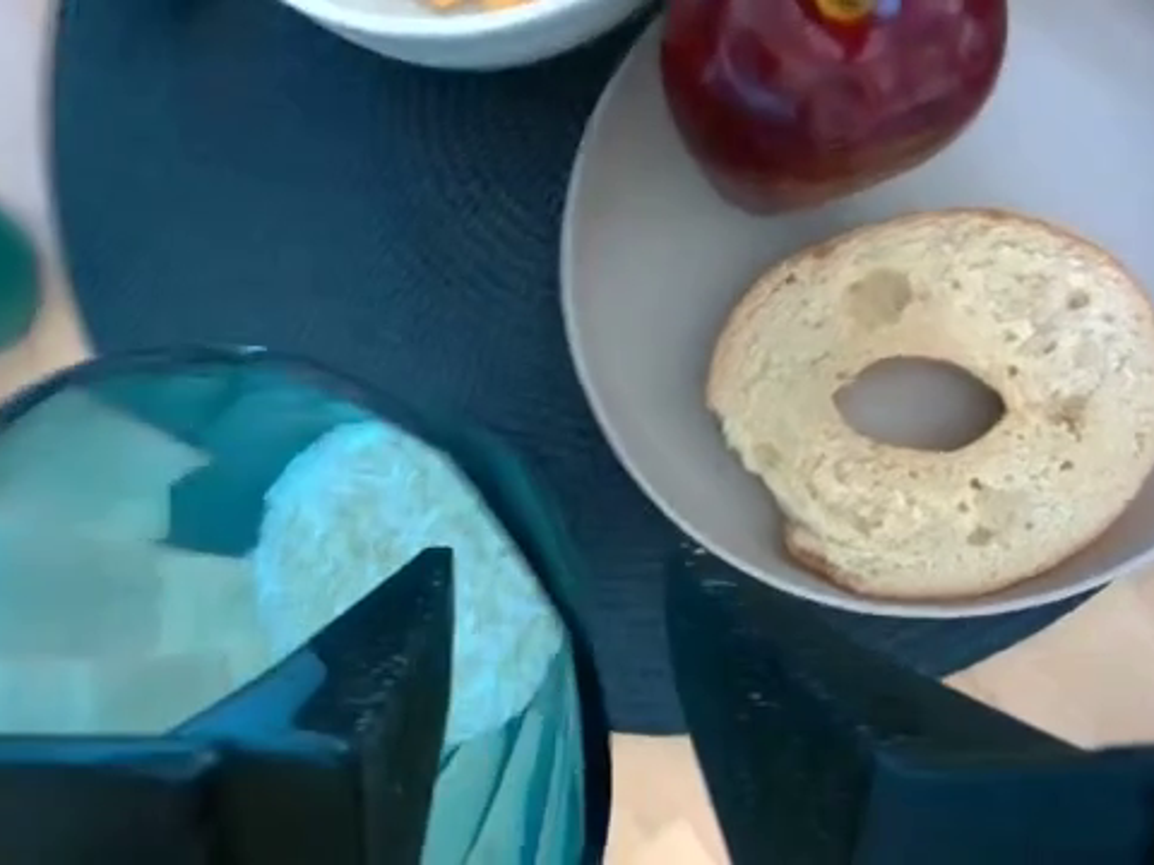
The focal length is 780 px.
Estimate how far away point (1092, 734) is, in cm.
21.9
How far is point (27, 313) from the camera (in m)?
0.260
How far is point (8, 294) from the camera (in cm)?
24.7
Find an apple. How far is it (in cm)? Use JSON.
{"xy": [823, 87], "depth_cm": 14.5}
